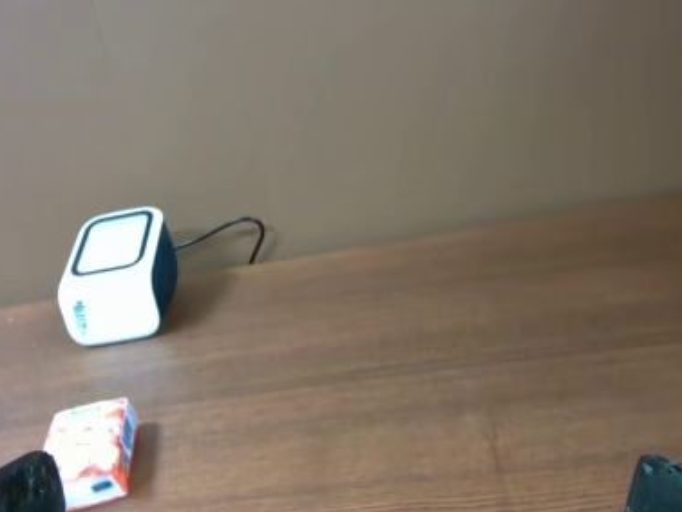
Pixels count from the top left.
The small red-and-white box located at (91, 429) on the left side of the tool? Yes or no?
yes
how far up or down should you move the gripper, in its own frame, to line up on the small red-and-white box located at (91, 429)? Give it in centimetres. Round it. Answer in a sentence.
The up/down move of the end effector in its own frame that lines it up with the small red-and-white box located at (91, 429) is 18 centimetres down.
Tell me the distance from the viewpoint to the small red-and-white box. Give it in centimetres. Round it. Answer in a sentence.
The photo places the small red-and-white box at a depth of 38 centimetres.
